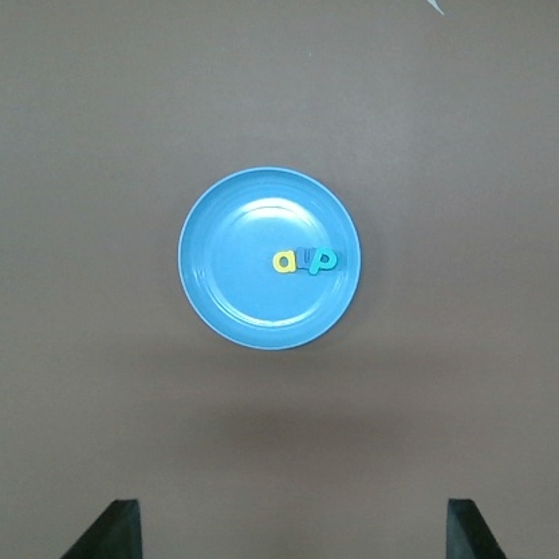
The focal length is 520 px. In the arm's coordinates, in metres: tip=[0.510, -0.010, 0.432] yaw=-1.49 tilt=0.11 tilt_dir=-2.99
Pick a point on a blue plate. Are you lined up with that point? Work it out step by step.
Blue plate: at (268, 244)
Where the gripper would land: (316, 294)
Offset right in the picture ≈ -0.052 m
Offset up in the picture ≈ 0.056 m
Picture right, in the arm's axes = (cos(yaw), sin(yaw)) = (cos(-1.49), sin(-1.49)) = (0.081, -0.997)
Picture up, in the arm's axes = (-sin(yaw), cos(yaw)) = (0.997, 0.081)
Move = offset right · picture right + offset up · picture up = -0.052 · (0.081, -0.997) + 0.056 · (0.997, 0.081) = (0.052, 0.056) m
Goal = tip + move = (0.510, -0.010) + (0.052, 0.056) = (0.562, 0.046) m
Length of the move = √(0.052² + 0.056²) = 0.076 m
Lined up (within 0.02 m)? 0.076 ≥ 0.02, so no
